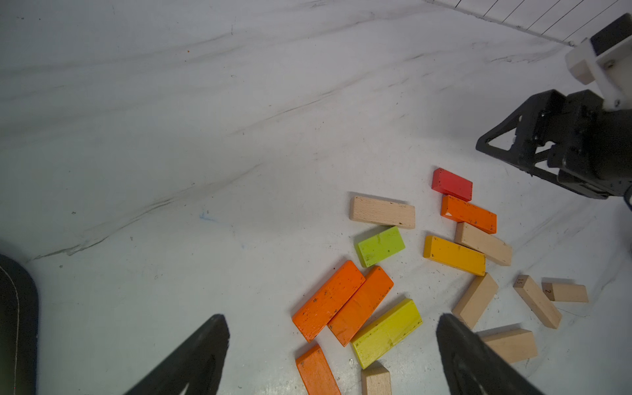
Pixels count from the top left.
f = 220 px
* **end effector approach distance the green block @ (385, 244):** 16.3 cm
* **L/R of the yellow rectangular wooden block @ (380, 335) w.r.t. gripper:** right
* **forward reach from the jaw tips to the yellow rectangular wooden block @ (380, 335):** 9.8 cm
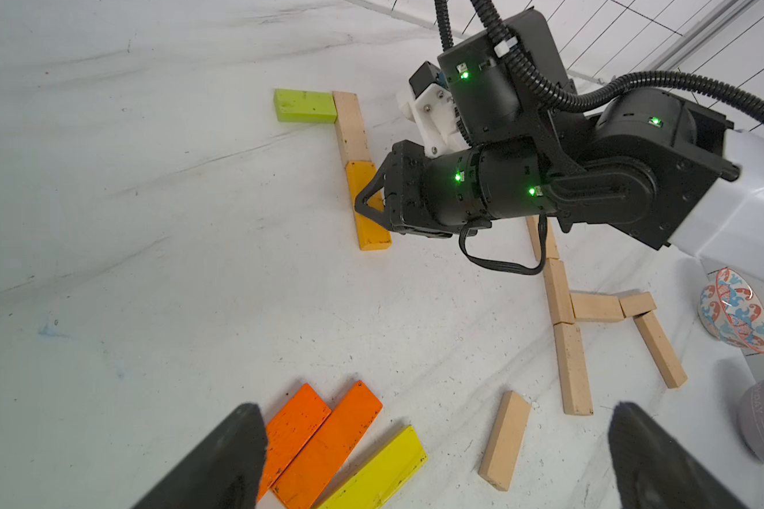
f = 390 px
* **end effector approach distance the yellow block @ (381, 478):** 11.3 cm
* **L/R of the yellow block @ (381, 478) w.r.t. gripper:** left
* **forward reach from the jaw tips to the green block @ (300, 106):** 34.2 cm
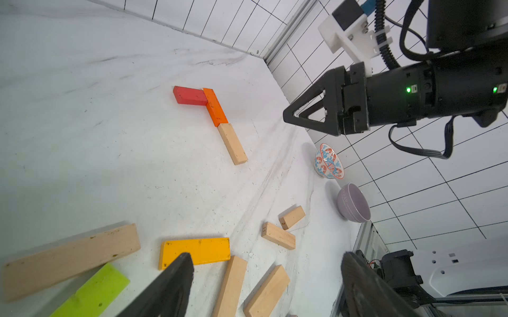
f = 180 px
* **end effector approach distance the orange block @ (214, 107):** 33.1 cm
* **L/R of the yellow block @ (207, 250) w.r.t. gripper:** left
* **forward reach from the jaw tips to the wood block @ (59, 258):** 4.5 cm
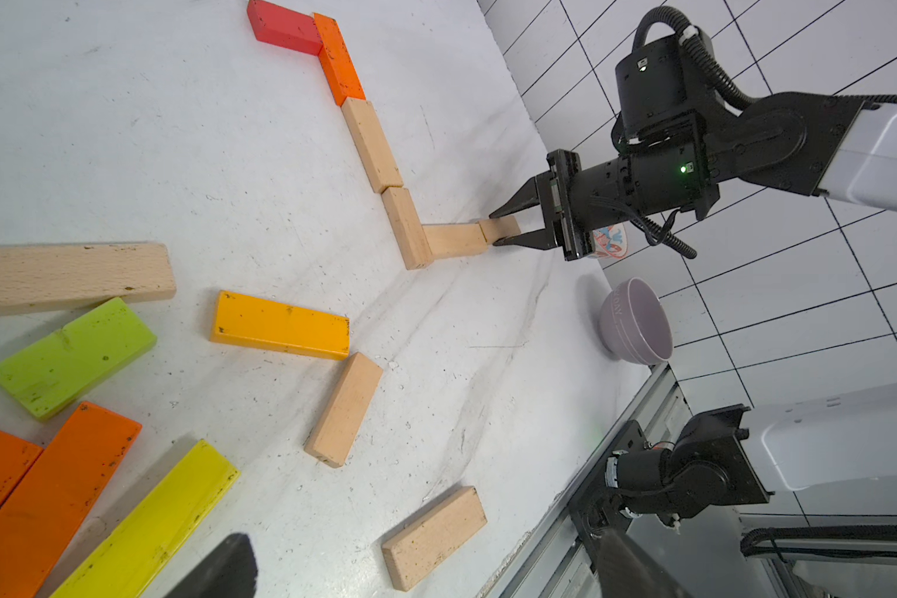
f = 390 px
* **end effector approach distance the green block @ (72, 360):** 10.5 cm
* **L/R of the horizontal block @ (41, 277) w.r.t. gripper:** left
* **forward reach from the jaw tips to the horizontal block @ (41, 277):** 12.4 cm
